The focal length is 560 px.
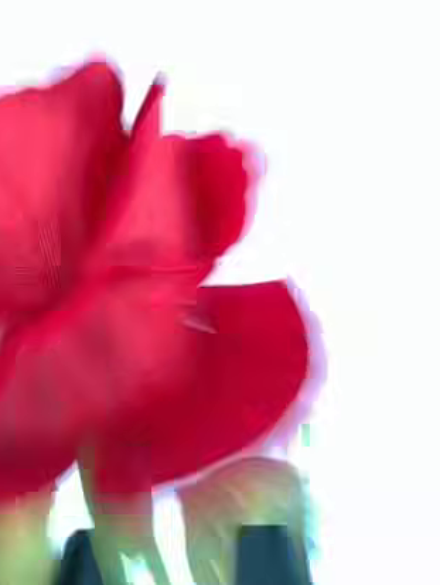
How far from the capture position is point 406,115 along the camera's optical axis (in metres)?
0.361

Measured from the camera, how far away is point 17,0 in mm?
253

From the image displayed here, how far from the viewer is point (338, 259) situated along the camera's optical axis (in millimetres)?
344

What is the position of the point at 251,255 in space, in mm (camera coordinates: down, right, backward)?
(-21, 17, -316)

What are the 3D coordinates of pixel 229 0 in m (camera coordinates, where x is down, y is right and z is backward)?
(-0.163, 0.006, -0.302)

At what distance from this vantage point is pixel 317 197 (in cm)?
33.4

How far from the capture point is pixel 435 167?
37.5 centimetres

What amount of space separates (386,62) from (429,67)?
0.035 meters

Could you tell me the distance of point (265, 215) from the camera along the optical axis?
1.044 ft

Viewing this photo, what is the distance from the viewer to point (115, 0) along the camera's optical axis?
0.899ft

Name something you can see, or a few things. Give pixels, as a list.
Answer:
- held rose (62,279)

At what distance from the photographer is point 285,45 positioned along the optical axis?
0.320 meters
